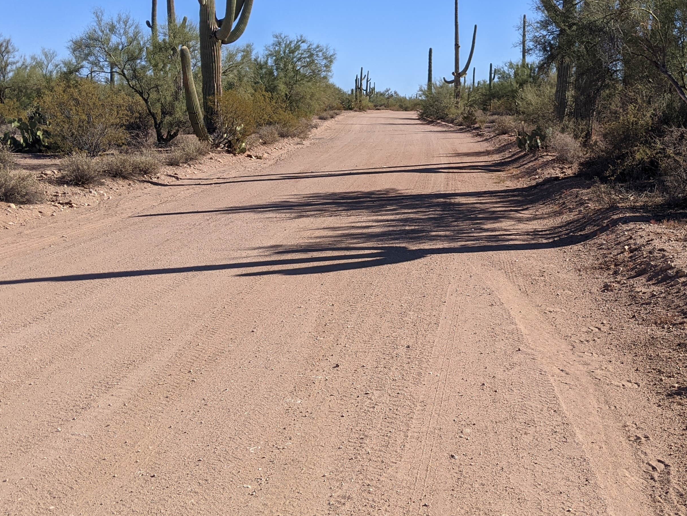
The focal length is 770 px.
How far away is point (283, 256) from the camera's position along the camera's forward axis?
9.83m

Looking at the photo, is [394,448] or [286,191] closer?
[394,448]

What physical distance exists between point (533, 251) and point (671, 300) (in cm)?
299

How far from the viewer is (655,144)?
13.6 metres

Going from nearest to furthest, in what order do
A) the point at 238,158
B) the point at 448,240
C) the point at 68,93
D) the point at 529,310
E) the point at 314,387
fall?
the point at 314,387, the point at 529,310, the point at 448,240, the point at 68,93, the point at 238,158

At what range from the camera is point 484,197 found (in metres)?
15.3

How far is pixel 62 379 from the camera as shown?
18.9 ft

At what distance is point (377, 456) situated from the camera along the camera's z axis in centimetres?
450

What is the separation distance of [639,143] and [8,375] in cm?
1219

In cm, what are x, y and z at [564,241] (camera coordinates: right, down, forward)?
(316, -24, 1077)

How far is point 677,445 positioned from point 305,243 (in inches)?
263

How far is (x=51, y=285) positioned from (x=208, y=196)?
715 centimetres

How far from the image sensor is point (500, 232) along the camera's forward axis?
11.5 m

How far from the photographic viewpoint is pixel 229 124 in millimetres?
24110

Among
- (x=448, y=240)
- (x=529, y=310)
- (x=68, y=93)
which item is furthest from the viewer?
(x=68, y=93)

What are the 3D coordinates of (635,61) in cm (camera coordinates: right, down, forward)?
(577, -389, 1453)

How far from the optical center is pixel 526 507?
3.93m

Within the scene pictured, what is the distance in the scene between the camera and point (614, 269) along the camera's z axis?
348 inches

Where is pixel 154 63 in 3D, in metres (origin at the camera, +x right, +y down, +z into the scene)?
(-6.14, -6.38, 25.61)

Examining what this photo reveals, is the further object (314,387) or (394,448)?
(314,387)

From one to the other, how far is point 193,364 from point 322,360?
966 mm

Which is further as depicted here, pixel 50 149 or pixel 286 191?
pixel 50 149

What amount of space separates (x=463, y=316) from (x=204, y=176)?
42.0 ft
